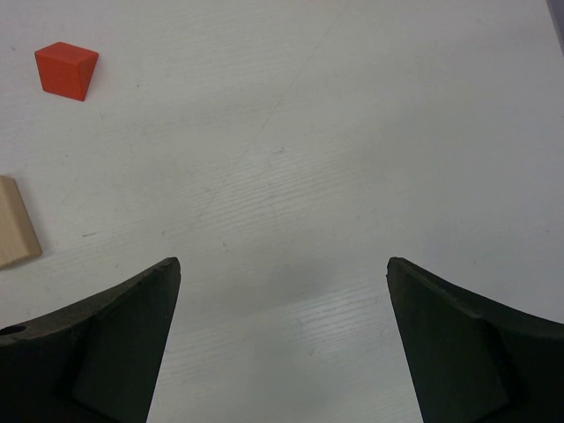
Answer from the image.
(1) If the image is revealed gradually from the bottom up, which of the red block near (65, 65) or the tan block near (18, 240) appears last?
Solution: the red block
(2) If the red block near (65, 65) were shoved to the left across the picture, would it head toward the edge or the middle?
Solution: the edge
